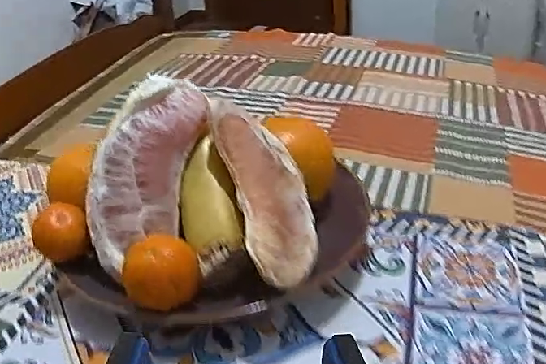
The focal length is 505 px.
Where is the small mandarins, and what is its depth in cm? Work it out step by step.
Location: (162, 270)
Edge pixels: (123, 266), (201, 280)
Size in the image = √((201 - 123)² + (280 - 266)²) = 79 px
Physical size ≈ 3.7 cm
Distance = focal length × physical size / size in the image = 505 × 3.7 / 79 = 23.7 cm
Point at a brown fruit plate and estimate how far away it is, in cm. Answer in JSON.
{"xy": [348, 209], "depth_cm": 29.7}
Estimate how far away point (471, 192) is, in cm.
65.8
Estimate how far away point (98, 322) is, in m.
0.268
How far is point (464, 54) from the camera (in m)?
1.138
